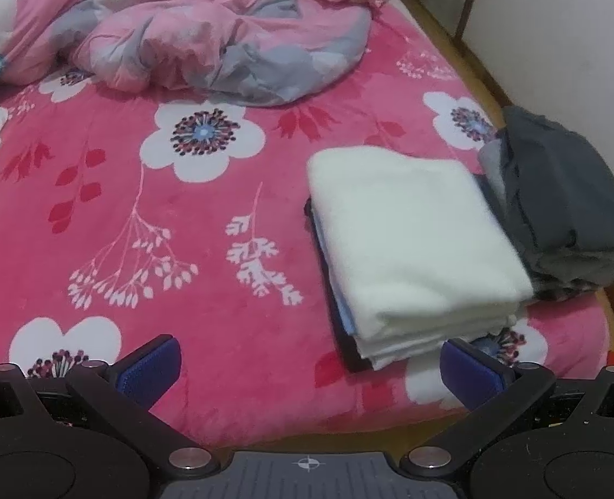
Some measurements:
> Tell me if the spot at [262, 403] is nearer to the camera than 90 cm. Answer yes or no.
Yes.
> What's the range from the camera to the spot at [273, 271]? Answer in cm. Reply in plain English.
The z-distance from the camera to the spot at [273, 271] is 61.7 cm.
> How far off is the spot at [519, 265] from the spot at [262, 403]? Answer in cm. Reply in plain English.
distance from the spot at [262, 403] to the spot at [519, 265] is roughly 37.4 cm
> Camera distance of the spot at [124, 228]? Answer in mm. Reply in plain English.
The spot at [124, 228] lies at roughly 648 mm from the camera.
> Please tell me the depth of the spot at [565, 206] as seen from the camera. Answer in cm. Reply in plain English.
The spot at [565, 206] has a depth from the camera of 47.1 cm.
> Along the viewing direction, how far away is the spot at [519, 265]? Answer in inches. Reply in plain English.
The spot at [519, 265] has a depth from the camera of 18.5 in.
